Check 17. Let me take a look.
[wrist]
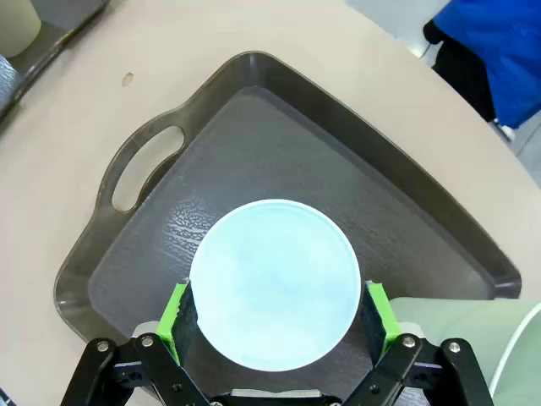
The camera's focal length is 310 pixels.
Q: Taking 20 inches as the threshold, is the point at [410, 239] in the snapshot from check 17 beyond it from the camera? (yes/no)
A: no
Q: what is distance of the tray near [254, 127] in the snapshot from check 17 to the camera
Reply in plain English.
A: The distance from the camera to the tray near [254, 127] in the snapshot from check 17 comes out to 10.4 inches.
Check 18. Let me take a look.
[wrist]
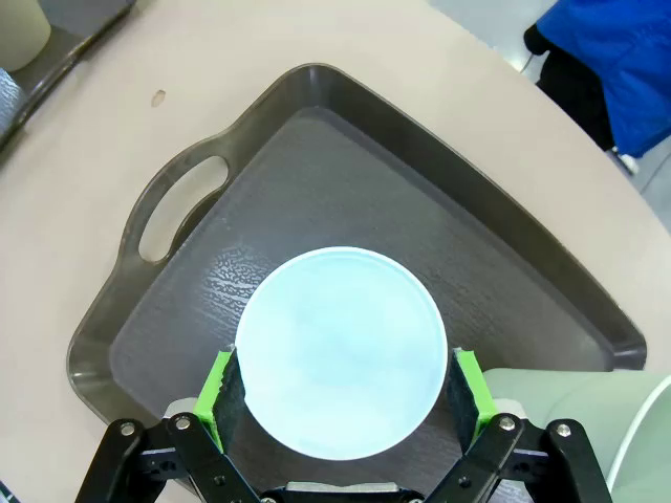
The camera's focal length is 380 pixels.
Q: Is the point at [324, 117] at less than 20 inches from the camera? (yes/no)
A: yes
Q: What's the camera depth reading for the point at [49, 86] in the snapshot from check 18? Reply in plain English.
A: The point at [49, 86] in the snapshot from check 18 lies at roughly 9.5 inches from the camera.
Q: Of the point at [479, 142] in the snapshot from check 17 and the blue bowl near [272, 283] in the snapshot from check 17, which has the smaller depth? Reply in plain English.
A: Of the point at [479, 142] in the snapshot from check 17 and the blue bowl near [272, 283] in the snapshot from check 17, the shallower in depth is the blue bowl near [272, 283] in the snapshot from check 17.
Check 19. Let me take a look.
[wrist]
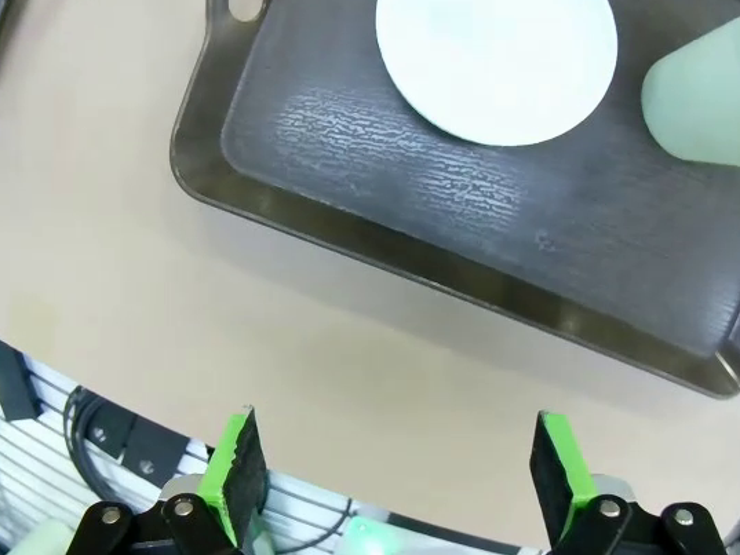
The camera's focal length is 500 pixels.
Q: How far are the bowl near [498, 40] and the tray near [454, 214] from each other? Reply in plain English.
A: distance from the bowl near [498, 40] to the tray near [454, 214] is roughly 3.9 inches
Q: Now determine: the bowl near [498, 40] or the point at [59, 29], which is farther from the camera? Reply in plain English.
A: Of the bowl near [498, 40] and the point at [59, 29], the more distant from the viewpoint is the point at [59, 29].
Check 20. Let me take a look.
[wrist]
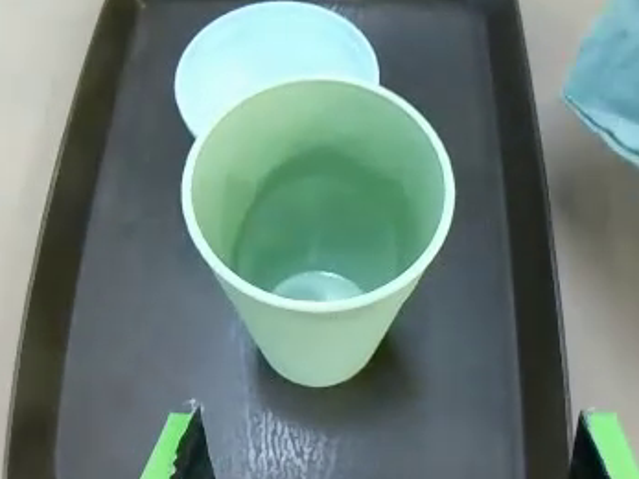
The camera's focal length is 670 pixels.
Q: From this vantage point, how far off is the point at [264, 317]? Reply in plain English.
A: The camera sees the point at [264, 317] at a depth of 8.5 inches.
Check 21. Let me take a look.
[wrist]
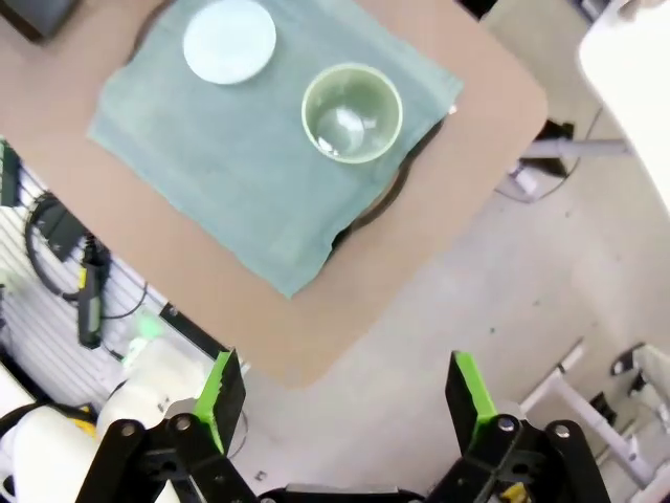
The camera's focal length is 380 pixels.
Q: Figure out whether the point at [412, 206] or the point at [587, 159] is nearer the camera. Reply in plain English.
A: Of the point at [587, 159] and the point at [412, 206], nearest the camera position is the point at [412, 206].
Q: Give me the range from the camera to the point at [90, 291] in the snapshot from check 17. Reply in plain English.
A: The estimated depth of the point at [90, 291] in the snapshot from check 17 from the camera is 8.8 inches.
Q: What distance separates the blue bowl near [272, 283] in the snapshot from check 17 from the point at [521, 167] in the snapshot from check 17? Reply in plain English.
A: Going straight from the blue bowl near [272, 283] in the snapshot from check 17 to the point at [521, 167] in the snapshot from check 17 covers 14.5 inches.
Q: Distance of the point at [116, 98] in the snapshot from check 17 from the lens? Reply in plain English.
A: The depth at the point at [116, 98] in the snapshot from check 17 is 10.0 inches.
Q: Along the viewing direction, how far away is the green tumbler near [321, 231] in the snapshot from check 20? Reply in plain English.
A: The depth of the green tumbler near [321, 231] in the snapshot from check 20 is 12.7 inches.
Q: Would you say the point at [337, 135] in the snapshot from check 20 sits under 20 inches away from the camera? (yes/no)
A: yes
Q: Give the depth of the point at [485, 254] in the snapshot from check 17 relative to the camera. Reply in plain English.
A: The point at [485, 254] in the snapshot from check 17 is at a depth of 10.5 inches.
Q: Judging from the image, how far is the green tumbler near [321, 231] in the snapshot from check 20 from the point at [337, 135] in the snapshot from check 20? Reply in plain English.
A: The distance separating the green tumbler near [321, 231] in the snapshot from check 20 and the point at [337, 135] in the snapshot from check 20 is roughly 3.1 inches.
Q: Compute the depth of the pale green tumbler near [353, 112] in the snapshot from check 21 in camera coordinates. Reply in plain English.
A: From the lens, the pale green tumbler near [353, 112] in the snapshot from check 21 is about 18.0 inches away.
